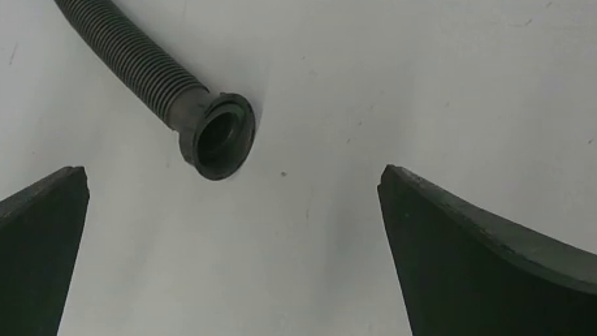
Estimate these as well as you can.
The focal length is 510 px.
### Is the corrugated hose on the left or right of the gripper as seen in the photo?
Left.

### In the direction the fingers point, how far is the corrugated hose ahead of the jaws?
11.2in.

